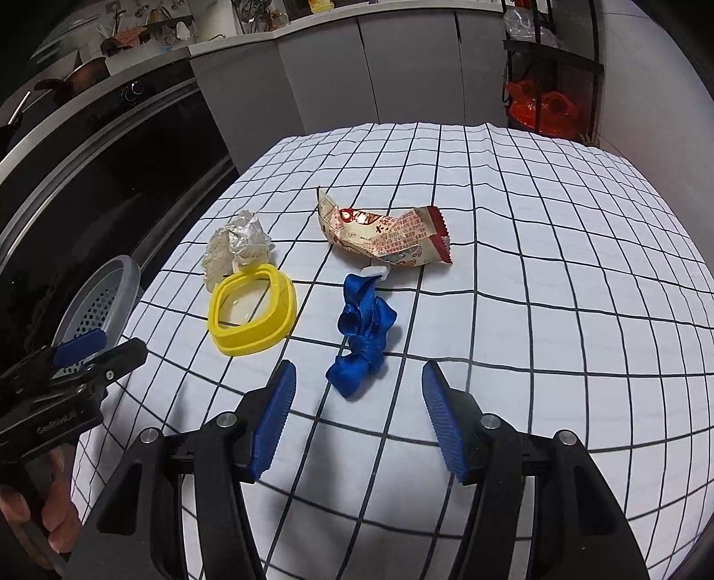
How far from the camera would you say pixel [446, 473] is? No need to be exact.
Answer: 11 cm
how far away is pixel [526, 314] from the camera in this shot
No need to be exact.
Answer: 15 cm
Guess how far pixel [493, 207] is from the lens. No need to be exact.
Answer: 22 cm
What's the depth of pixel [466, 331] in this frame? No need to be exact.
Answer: 15 cm
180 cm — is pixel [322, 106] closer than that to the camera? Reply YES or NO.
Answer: YES
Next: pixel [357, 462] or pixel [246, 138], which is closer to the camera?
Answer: pixel [357, 462]
